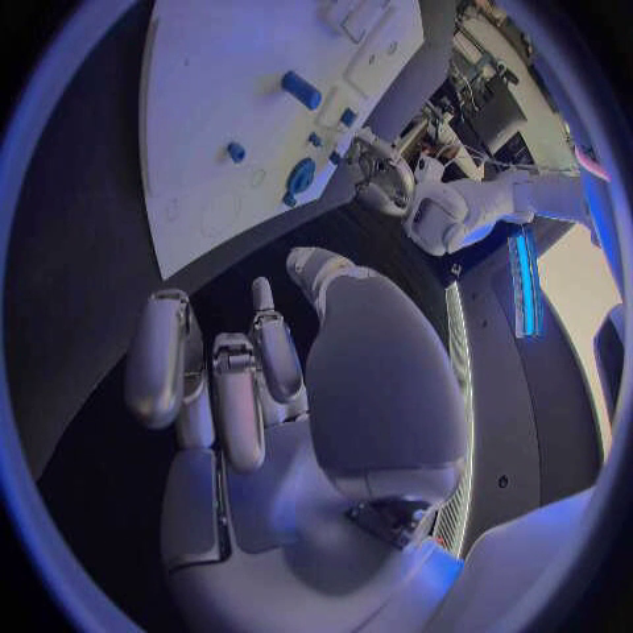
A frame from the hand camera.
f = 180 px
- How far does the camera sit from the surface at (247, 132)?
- 0.128m
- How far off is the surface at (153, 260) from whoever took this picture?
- 0.154m
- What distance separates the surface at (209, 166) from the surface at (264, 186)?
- 0.112m
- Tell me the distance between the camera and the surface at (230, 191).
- 0.179m
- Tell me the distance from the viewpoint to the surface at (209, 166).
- 0.126m
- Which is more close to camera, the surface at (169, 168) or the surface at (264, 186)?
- the surface at (169, 168)
